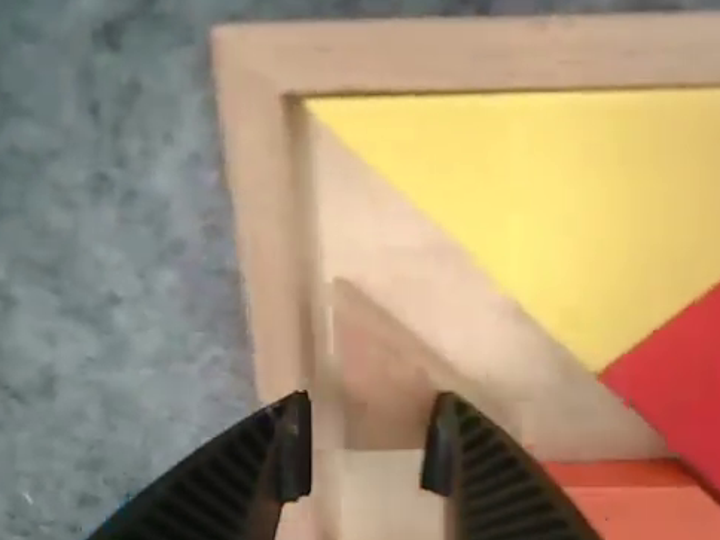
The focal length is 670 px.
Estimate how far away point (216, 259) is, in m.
0.126
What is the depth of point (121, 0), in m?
0.106
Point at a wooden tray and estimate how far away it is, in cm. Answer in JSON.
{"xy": [391, 295], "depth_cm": 12.4}
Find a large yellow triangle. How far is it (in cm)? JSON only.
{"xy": [606, 206], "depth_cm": 11.1}
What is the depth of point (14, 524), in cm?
15.7
